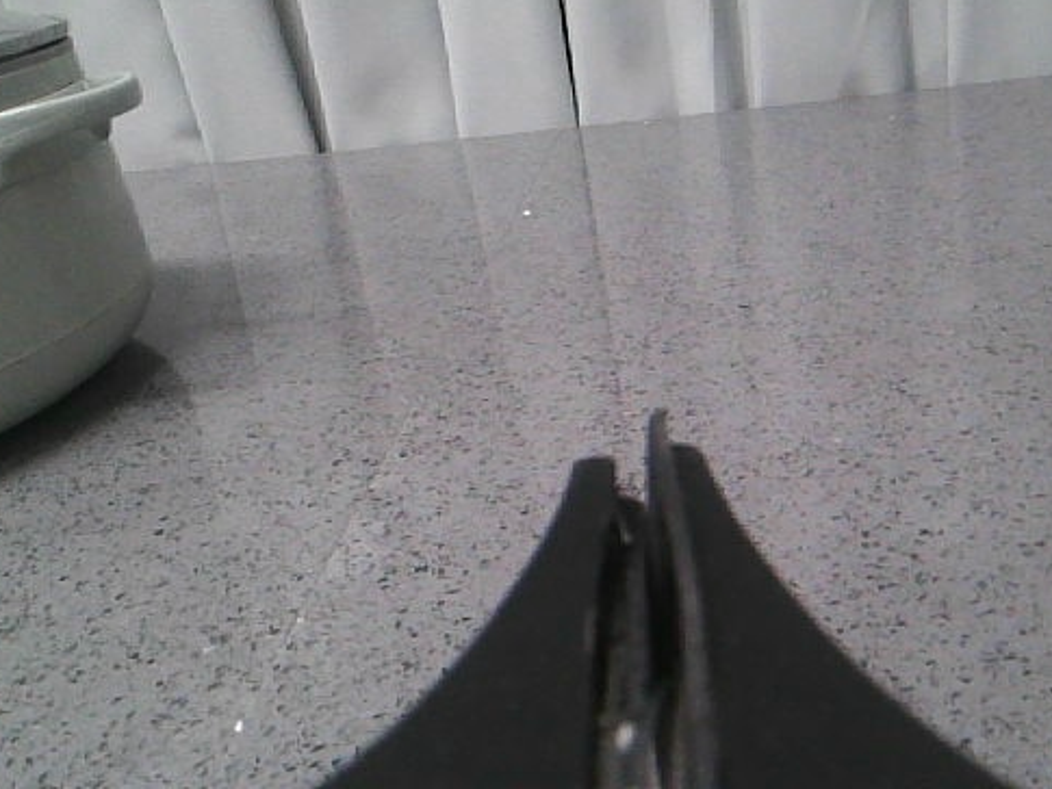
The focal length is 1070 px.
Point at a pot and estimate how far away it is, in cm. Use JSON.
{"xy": [42, 256], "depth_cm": 38.8}
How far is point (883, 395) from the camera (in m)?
0.356
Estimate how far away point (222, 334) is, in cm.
48.4
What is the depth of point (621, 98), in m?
0.784
